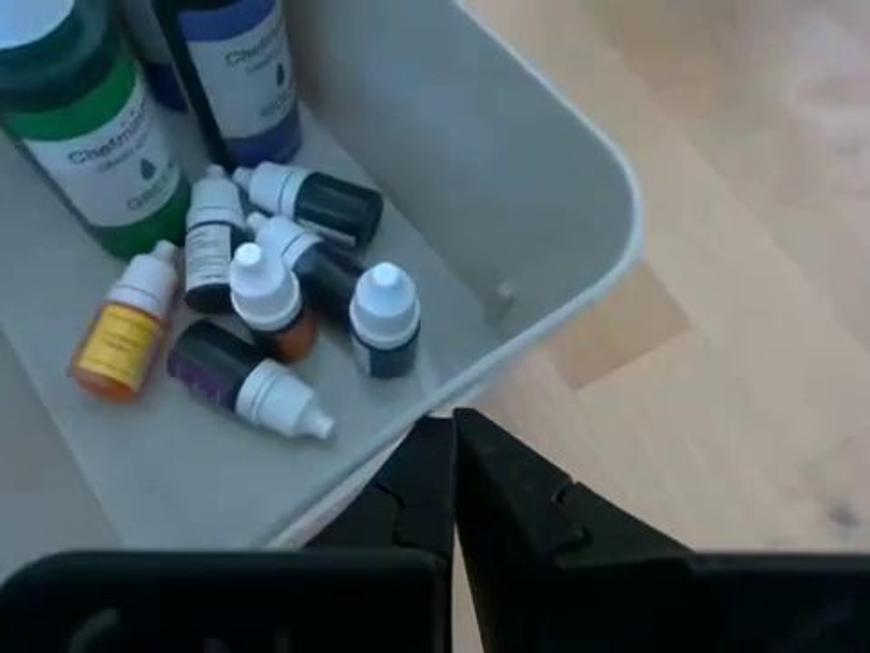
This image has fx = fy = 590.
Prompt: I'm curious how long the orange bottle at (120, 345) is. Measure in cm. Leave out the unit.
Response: 5.1

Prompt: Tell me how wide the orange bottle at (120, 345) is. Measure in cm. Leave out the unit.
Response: 1.8

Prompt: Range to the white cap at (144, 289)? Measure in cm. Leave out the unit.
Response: 17.3

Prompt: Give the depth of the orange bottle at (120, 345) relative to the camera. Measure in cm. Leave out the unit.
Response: 16.7

